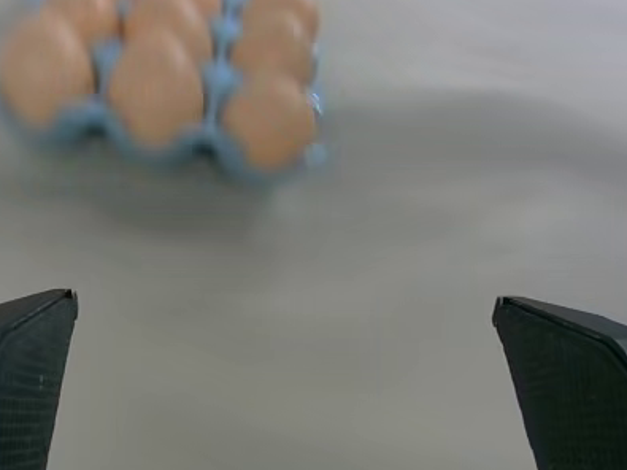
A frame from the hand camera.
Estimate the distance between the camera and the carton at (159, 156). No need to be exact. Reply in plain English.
Close to 24 cm.
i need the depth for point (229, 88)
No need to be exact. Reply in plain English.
I'd say 26 cm.
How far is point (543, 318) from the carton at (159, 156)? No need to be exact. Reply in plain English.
roughly 18 cm
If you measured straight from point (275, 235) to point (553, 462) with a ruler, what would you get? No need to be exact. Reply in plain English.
My estimate is 18 cm.
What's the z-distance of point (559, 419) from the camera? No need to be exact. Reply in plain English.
Looks like 8 cm.
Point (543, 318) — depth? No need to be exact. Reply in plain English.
9 cm.
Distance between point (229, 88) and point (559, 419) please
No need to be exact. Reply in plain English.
Somewhere around 21 cm.
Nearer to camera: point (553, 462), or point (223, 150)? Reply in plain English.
Point (553, 462) is closest.
